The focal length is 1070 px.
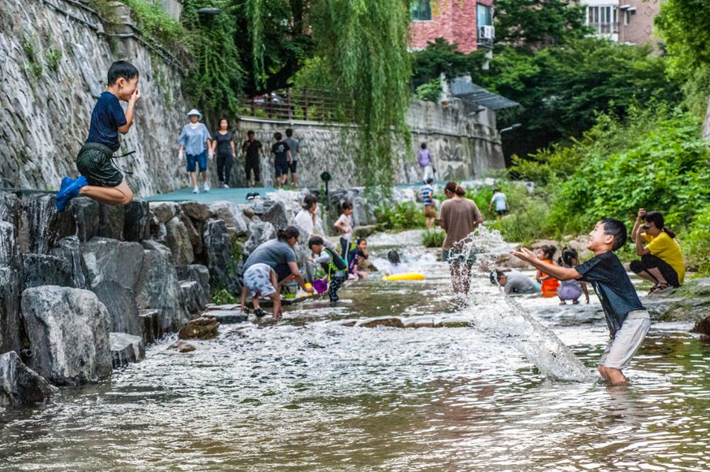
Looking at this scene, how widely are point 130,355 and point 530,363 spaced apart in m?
3.68

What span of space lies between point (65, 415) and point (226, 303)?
828 centimetres

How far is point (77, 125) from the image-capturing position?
1747 centimetres

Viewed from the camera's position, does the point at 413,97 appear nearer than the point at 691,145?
No

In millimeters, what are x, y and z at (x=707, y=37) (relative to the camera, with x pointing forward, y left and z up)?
(23344, -7677, 4330)

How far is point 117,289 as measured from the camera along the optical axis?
11086 mm

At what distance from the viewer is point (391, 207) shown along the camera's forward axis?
31.6 m

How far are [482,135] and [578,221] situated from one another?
31.3 metres

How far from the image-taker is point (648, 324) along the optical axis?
7.79 meters

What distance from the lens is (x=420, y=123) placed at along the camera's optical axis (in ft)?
157

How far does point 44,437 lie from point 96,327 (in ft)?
8.50

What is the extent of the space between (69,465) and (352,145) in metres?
19.5

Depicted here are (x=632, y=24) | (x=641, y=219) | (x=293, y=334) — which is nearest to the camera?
(x=293, y=334)

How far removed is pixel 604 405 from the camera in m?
7.08

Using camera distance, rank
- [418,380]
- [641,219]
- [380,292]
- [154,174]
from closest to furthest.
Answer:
[418,380] → [641,219] → [380,292] → [154,174]

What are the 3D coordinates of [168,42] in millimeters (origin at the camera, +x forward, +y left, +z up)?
(25125, 4369, 4527)

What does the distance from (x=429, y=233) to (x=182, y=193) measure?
845 centimetres

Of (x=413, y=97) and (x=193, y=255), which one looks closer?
(x=193, y=255)

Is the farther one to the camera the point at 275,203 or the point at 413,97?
the point at 413,97

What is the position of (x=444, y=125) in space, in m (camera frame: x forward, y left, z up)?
(50.88, -4.26, 5.22)

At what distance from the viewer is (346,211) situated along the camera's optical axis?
1817cm

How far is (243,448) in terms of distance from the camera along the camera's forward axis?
20.5 ft

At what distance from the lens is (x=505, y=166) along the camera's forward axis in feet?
193
